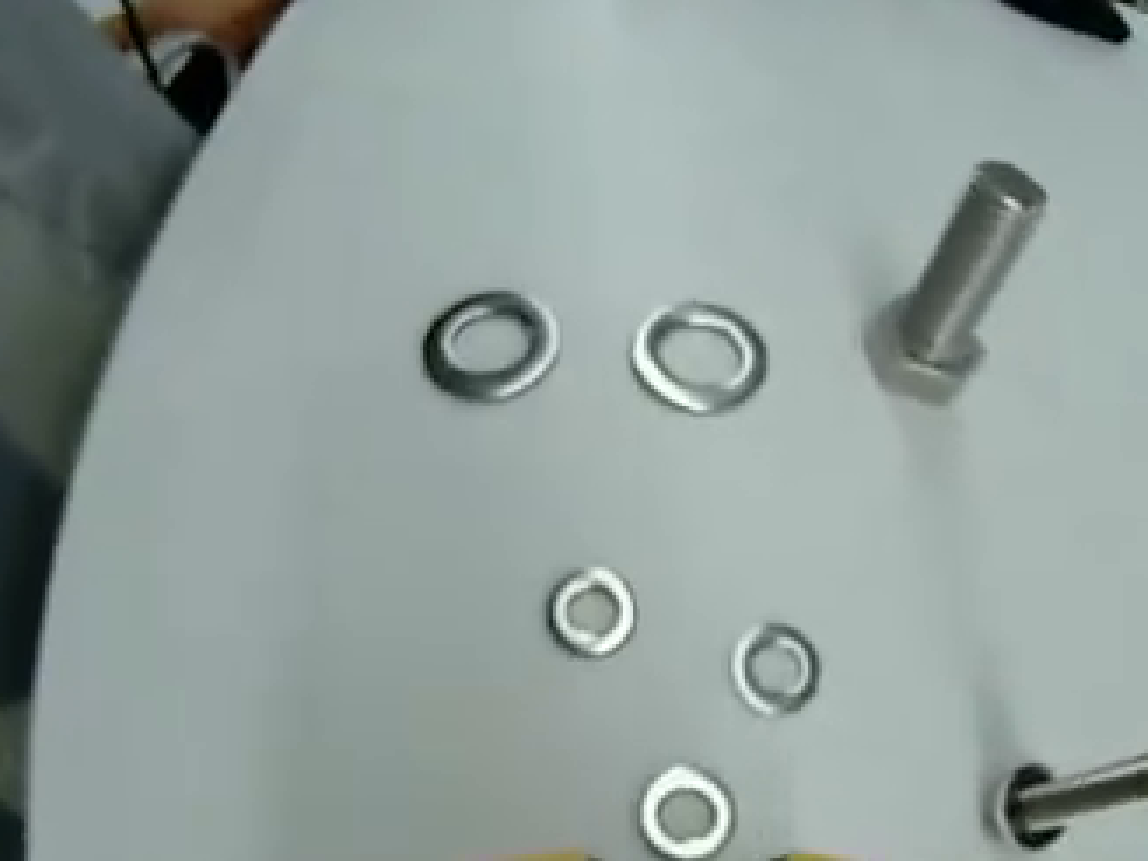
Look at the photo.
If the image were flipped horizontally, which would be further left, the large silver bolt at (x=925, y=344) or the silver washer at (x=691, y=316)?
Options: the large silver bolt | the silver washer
the large silver bolt
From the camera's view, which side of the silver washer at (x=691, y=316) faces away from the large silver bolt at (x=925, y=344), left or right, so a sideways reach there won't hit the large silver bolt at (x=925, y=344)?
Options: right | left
left
